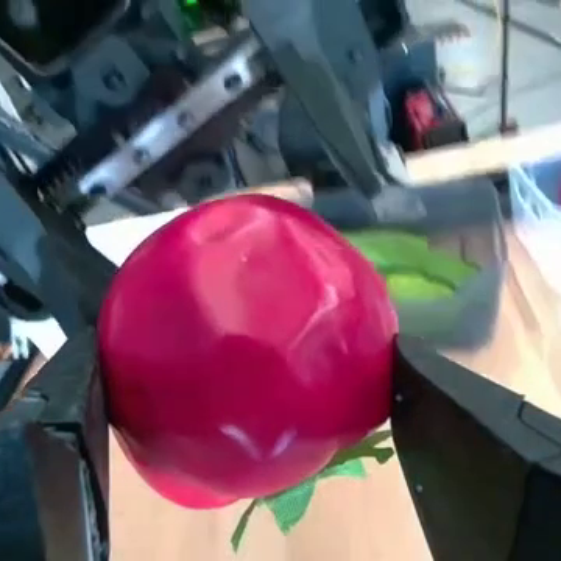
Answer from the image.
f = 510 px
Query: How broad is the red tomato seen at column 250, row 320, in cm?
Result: 5.9
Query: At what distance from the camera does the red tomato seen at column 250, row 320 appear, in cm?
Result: 8.6
